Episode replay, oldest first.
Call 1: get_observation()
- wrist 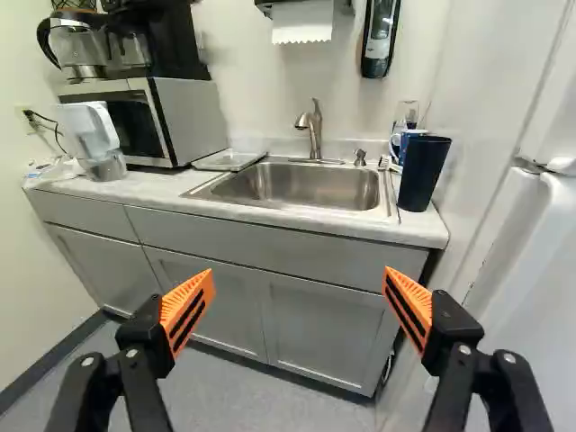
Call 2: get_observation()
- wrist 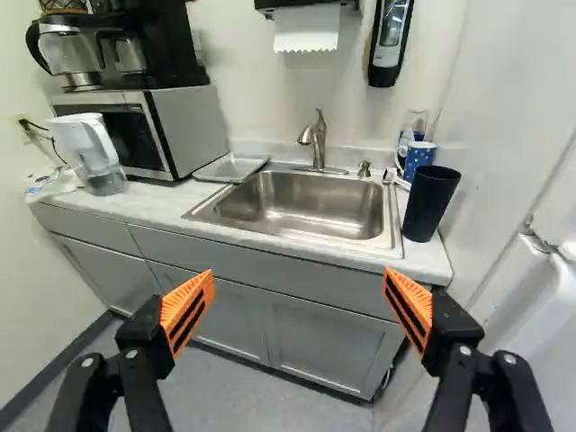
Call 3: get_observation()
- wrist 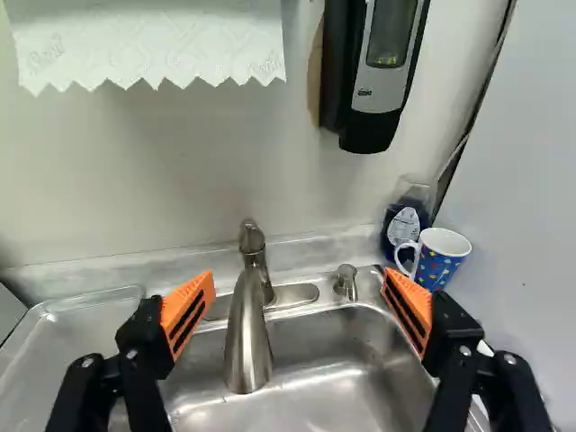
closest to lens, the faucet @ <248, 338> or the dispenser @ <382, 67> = The faucet.
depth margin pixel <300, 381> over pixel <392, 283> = 351 mm.
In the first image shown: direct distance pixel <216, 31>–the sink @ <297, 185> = 736 mm.
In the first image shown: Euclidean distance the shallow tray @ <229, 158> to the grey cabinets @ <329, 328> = 822 mm.
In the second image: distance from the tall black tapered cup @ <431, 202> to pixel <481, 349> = 278 mm.
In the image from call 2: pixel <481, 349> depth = 334 mm.
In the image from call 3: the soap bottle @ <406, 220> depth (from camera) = 456 mm.
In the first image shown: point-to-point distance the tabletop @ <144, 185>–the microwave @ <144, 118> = 239 mm.
